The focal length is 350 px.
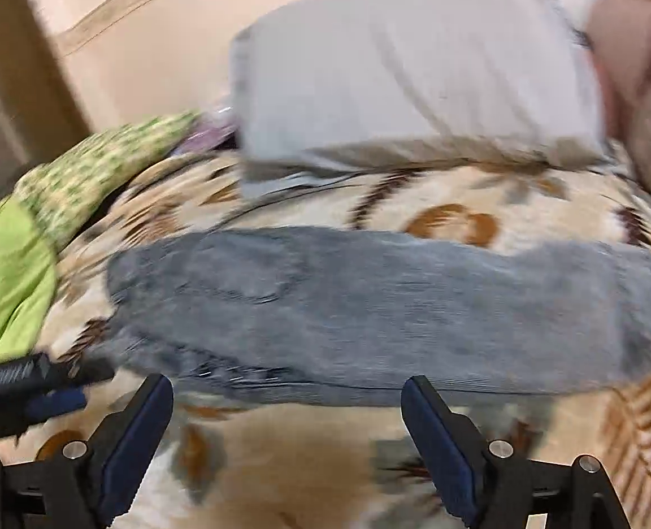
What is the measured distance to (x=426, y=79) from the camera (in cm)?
45.7

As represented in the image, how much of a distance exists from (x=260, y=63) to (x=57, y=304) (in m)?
0.56

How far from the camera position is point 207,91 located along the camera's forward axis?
3.107ft

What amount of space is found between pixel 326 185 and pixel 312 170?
32 millimetres

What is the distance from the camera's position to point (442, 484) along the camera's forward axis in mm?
77

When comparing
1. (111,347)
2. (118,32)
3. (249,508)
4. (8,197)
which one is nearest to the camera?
(249,508)

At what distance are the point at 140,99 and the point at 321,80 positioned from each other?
84.9cm

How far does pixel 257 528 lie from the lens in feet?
0.66

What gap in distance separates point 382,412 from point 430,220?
26.1 centimetres

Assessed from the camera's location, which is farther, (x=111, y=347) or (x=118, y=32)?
(x=118, y=32)

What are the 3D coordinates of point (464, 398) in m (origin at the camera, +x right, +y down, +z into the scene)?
(0.113, 0.104, 0.245)

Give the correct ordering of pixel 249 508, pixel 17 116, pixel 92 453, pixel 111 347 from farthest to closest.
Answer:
1. pixel 17 116
2. pixel 111 347
3. pixel 249 508
4. pixel 92 453

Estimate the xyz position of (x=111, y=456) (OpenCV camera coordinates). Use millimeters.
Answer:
(-49, 45, 60)

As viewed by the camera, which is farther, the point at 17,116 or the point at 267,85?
the point at 17,116

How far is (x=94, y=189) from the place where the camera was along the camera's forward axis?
0.61m

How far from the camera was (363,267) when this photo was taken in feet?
1.19

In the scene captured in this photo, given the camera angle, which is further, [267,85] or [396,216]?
[267,85]

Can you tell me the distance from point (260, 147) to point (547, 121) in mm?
454

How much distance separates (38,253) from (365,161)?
2.031 ft

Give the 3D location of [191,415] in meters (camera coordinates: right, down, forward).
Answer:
(-0.121, 0.140, 0.281)

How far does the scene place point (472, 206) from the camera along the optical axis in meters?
0.43

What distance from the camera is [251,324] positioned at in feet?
1.10

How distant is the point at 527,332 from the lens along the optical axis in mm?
267
